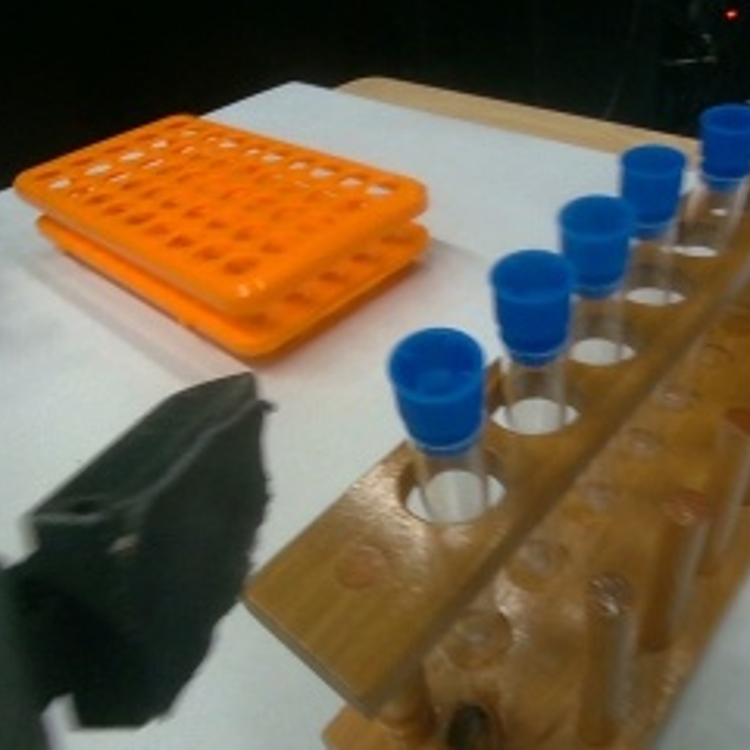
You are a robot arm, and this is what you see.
For a two-finger grasp, how wide is the blue cap at [529, 273]?
=> 1.4 cm
What's the physical length of the blue cap at [529, 273]?
1. 2.2 cm
2. 3.8 cm
=> 1
How far does the camera sit from the orange rack at [245, 226]?
1. 212.2 cm
2. 61.7 cm
3. 33.2 cm
4. 114.4 cm
=> 3
For the blue cap at [529, 273] and the wooden peg rack at [645, 492], whose distance to the camera is larger?
1. the wooden peg rack
2. the blue cap
=> 1
